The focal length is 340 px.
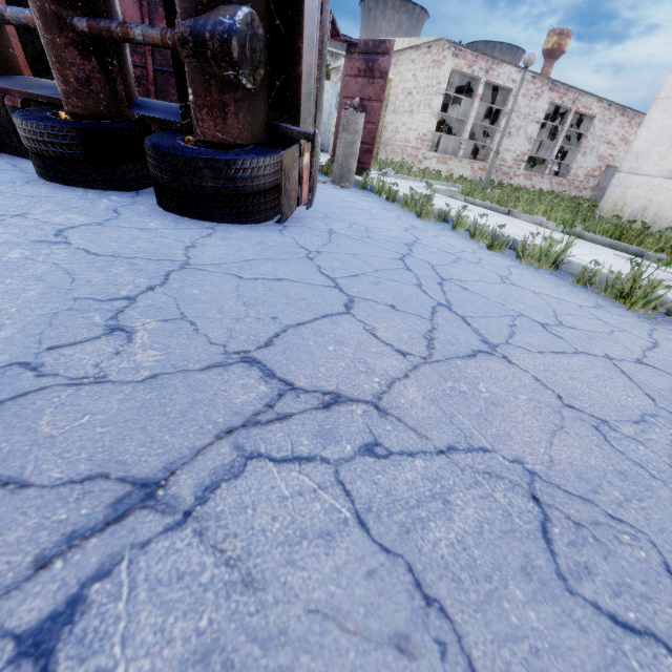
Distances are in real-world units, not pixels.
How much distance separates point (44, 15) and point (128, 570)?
4622 millimetres

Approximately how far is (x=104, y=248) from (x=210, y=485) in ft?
6.56

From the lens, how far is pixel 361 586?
0.76m

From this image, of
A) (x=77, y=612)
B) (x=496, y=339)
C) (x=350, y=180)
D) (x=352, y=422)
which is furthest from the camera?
(x=350, y=180)

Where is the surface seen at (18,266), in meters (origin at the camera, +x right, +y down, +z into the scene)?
(-1.69, -0.37, 1.79)

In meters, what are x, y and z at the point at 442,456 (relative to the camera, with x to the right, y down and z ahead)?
(0.36, 0.40, 1.13)

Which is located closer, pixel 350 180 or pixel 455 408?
pixel 455 408

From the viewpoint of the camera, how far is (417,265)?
307 centimetres

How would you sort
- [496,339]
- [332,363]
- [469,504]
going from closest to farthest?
1. [469,504]
2. [332,363]
3. [496,339]

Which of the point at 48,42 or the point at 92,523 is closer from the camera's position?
the point at 92,523

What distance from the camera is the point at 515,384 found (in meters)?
1.59

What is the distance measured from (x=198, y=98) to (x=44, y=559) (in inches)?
137

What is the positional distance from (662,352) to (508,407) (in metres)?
1.66

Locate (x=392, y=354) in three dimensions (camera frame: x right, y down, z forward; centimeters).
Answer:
(27, 9, 164)

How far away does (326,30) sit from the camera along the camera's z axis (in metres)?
2.62

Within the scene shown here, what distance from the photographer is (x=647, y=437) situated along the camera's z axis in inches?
55.4

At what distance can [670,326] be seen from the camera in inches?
108

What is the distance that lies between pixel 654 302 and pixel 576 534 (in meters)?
2.87

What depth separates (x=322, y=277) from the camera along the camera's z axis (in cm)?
239

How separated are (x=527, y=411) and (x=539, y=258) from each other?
9.78 feet

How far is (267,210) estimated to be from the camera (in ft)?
11.1

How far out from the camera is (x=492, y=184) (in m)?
16.4

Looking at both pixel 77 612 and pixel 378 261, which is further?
pixel 378 261
